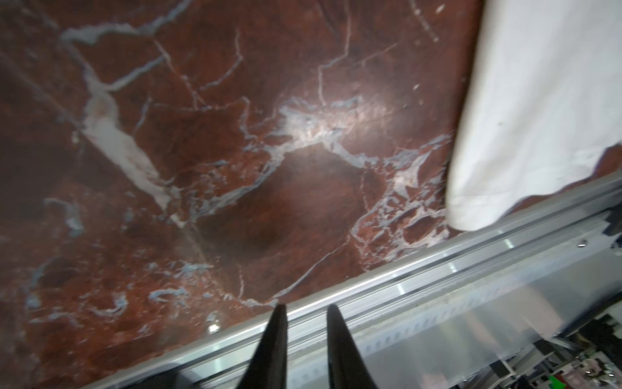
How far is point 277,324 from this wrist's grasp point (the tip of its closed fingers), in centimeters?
1.8

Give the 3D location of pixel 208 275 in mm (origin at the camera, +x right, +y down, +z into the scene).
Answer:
(-51, 38, 110)

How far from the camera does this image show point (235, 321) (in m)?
0.14

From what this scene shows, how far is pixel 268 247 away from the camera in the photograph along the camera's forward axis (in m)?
0.11

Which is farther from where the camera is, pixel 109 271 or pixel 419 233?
pixel 419 233

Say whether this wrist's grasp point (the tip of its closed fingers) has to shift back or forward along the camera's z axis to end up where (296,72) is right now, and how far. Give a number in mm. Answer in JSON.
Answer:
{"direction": "back", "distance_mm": 21}

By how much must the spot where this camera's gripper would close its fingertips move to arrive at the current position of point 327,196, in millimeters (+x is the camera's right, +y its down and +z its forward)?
(9, -50, 11)

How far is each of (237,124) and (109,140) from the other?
0.128 ft

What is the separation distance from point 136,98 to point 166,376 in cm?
17.8

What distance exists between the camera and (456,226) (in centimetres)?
14.1

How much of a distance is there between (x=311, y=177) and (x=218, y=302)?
0.283ft

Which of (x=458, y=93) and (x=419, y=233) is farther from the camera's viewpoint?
(x=419, y=233)

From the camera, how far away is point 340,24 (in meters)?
0.07

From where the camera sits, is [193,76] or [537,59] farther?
[537,59]

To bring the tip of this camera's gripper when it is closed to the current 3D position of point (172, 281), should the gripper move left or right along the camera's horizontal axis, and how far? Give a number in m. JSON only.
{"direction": "left", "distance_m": 0.066}

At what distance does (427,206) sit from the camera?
13.1 cm

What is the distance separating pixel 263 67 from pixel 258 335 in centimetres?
15.5

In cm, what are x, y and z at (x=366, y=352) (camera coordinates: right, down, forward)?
(5.8, 15.1, 22.1)

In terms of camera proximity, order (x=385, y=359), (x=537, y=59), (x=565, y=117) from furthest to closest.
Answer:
(x=385, y=359) > (x=565, y=117) > (x=537, y=59)

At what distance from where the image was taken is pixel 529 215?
6.84 inches

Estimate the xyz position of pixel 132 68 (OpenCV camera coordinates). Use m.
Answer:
(-0.049, -0.033, 0.061)

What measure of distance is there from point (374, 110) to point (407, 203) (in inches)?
2.33

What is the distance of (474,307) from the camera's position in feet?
0.80

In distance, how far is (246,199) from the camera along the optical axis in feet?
0.30

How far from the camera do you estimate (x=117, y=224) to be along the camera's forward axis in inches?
3.26

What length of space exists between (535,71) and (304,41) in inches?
4.04

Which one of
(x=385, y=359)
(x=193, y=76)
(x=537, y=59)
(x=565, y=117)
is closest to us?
(x=193, y=76)
